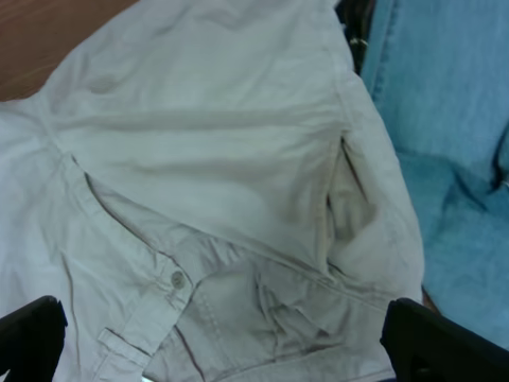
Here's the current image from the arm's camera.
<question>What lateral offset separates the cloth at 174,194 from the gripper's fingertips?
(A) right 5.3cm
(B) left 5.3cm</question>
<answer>B</answer>
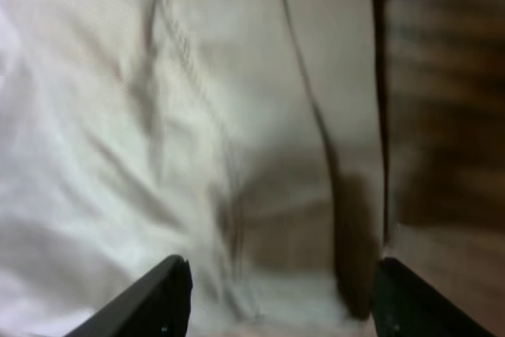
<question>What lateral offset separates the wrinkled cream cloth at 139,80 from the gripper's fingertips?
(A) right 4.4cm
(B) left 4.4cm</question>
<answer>B</answer>
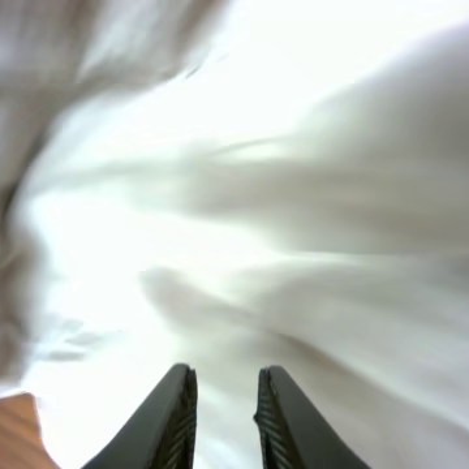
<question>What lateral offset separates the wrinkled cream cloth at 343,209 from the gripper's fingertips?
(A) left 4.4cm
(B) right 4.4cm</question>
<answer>B</answer>
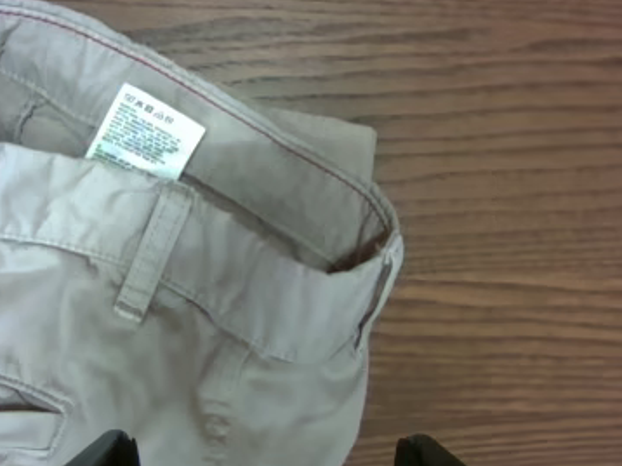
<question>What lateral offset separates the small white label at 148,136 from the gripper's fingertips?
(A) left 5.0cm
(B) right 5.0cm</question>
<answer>A</answer>
